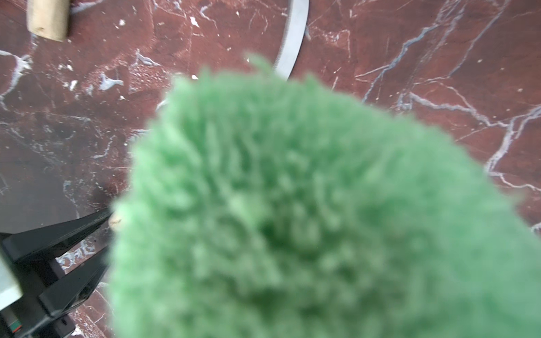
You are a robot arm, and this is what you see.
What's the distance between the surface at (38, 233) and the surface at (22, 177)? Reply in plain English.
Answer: About 12 cm apart.
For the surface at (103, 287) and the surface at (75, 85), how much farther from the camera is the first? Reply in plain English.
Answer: The surface at (103, 287) is farther by 8 cm.
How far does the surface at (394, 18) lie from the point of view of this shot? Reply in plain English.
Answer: Maybe 16 cm.
